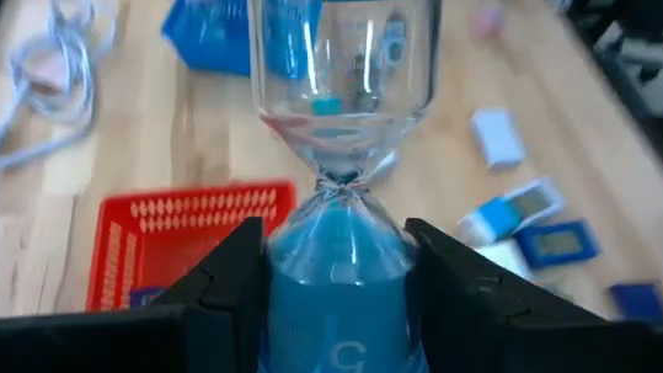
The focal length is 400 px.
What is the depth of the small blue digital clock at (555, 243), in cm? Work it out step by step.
True size ~ 3.4 cm
Edge pixels: (553, 226), (559, 263)
Apparent size = sqrt((559 - 553)**2 + (263 - 226)**2) = 37 px
Depth = focal length * true size / apparent size = 400 * 3.4 / 37 = 36.8 cm
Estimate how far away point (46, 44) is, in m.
0.437
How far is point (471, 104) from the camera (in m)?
0.451
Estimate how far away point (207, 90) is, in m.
0.441
